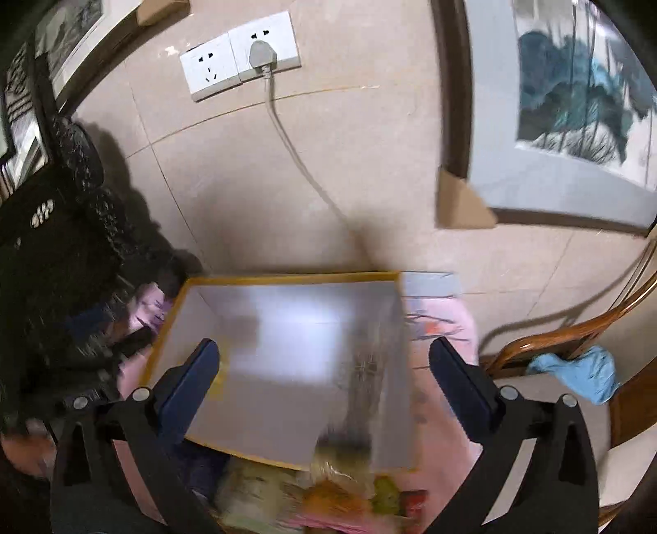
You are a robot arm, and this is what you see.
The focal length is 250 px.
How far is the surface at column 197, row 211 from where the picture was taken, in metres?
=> 0.433 metres
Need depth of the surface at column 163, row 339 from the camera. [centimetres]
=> 29.2 centimetres
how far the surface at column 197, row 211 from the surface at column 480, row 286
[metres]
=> 0.597 metres
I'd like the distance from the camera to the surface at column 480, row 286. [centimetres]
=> 46.6 centimetres
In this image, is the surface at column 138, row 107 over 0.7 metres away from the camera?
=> no
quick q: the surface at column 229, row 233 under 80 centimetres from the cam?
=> yes
